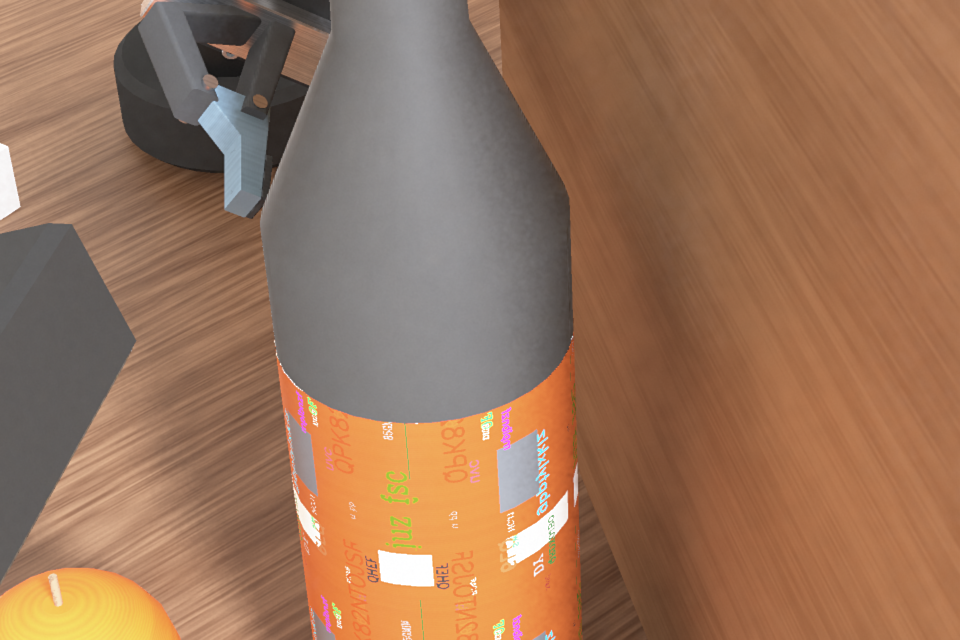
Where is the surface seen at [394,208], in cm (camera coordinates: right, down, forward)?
(-2.0, -2.6, 51.0)

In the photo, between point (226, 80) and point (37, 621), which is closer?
point (37, 621)

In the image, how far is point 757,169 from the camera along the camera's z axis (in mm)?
481

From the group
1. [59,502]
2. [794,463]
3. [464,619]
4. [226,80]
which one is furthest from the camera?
[226,80]

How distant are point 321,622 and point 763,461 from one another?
0.480 ft

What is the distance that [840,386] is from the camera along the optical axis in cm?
45.0

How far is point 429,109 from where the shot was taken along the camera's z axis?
50.5 centimetres

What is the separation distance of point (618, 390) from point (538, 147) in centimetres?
14.5

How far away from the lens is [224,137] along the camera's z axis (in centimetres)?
61.0

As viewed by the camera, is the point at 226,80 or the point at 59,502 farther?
the point at 226,80

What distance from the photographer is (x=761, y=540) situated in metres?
0.531

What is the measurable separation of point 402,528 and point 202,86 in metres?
0.136

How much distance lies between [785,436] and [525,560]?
103 mm

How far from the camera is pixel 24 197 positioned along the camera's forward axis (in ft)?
2.952

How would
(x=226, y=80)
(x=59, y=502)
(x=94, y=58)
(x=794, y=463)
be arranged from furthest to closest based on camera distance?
(x=94, y=58), (x=226, y=80), (x=59, y=502), (x=794, y=463)

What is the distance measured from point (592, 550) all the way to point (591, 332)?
0.076m

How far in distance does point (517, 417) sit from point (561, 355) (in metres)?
0.020

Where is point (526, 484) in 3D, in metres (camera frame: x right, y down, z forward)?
(0.012, 0.041, 0.560)

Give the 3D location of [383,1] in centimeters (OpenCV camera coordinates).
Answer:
(-2.1, -7.1, 49.3)

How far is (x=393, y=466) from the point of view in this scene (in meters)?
0.546

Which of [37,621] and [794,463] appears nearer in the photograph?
[794,463]

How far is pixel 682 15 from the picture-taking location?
52.0 centimetres

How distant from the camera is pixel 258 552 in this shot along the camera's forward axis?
2.375ft
